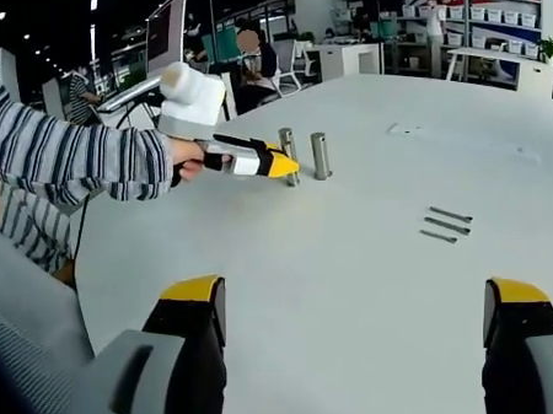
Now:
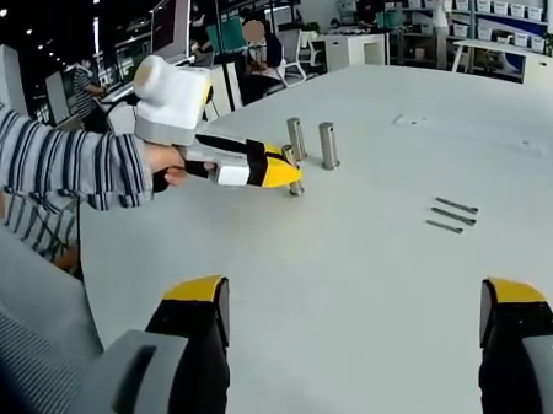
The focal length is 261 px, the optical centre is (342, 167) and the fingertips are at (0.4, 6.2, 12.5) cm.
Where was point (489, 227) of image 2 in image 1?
[484, 235]
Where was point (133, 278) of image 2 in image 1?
[127, 283]
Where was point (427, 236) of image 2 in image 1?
[421, 244]
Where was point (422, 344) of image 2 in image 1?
[416, 353]
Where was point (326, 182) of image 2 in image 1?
[318, 191]
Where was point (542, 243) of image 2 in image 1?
[538, 250]
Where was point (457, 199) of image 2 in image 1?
[451, 209]
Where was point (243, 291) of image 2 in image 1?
[240, 293]
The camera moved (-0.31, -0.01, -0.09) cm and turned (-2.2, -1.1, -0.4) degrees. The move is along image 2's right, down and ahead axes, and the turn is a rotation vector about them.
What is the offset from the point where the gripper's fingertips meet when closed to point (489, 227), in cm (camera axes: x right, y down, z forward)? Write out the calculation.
Match in image 1: (484, 235)
Lens distortion: too large to triangulate
Depth by eye ≈ 24.0 cm
Right of the camera ≈ 15.7 cm
Down from the camera ≈ 6.5 cm
Offset = (right, down, depth) - fingertips = (15.7, 6.5, 24.0) - (0.4, 6.2, 12.5) = (15.3, 0.3, 11.5) cm
Between the fingers? no
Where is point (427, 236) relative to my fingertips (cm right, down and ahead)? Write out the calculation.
Match in image 1: (421, 244)
Lens distortion: small
Without the rotation = (421, 244) rotated by (2.2, 1.1, 0.4) degrees = (425, 234)
Shift in x = 425 - 427 = -2 px, too small to triangulate
Depth by eye ≈ 24.4 cm
Right of the camera ≈ 8.5 cm
Down from the camera ≈ 6.9 cm
Offset = (right, down, depth) - fingertips = (8.5, 6.9, 24.4) - (0.4, 6.2, 12.5) = (8.1, 0.7, 11.9) cm
Between the fingers? no
